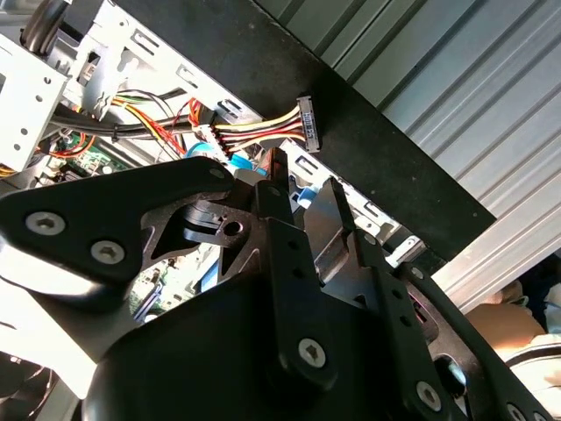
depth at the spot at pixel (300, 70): 6 inches
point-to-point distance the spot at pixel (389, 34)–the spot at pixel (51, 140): 12 inches
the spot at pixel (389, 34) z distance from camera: 12 inches
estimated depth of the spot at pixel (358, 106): 6 inches
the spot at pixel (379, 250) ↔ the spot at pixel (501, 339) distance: 18 inches
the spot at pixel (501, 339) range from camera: 18 inches
